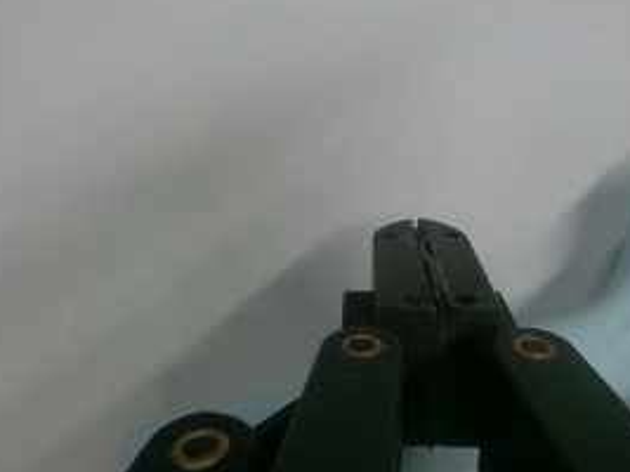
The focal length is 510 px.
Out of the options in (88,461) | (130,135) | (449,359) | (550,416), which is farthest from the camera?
(130,135)

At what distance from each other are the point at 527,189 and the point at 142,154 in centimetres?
10.1

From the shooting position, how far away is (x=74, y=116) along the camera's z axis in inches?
5.44

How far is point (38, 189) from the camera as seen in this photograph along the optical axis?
0.430 feet

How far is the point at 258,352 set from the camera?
0.12 m

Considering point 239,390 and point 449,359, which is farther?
point 239,390

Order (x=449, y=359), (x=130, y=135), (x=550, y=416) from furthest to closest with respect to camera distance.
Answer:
(x=130, y=135) → (x=449, y=359) → (x=550, y=416)

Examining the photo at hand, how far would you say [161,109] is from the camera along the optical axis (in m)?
0.14

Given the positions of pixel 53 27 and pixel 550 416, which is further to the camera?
pixel 53 27

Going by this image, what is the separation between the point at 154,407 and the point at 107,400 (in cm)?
1.0

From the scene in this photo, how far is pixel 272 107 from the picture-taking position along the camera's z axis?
0.460 feet

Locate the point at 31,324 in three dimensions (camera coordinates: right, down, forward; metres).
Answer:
(-0.062, 0.019, 0.120)

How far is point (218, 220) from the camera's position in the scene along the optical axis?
0.13 meters

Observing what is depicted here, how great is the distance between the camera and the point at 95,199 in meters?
0.13

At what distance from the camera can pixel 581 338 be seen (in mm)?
103

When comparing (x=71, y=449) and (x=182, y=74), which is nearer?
(x=71, y=449)

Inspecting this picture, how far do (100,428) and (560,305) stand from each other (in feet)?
0.35

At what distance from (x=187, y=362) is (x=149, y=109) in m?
0.07

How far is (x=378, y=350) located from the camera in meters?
0.07

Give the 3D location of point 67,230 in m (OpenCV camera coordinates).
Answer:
(-0.058, -0.001, 0.127)

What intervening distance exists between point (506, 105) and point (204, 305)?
9.8cm

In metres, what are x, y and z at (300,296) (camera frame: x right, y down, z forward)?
(-0.003, 0.014, 0.122)
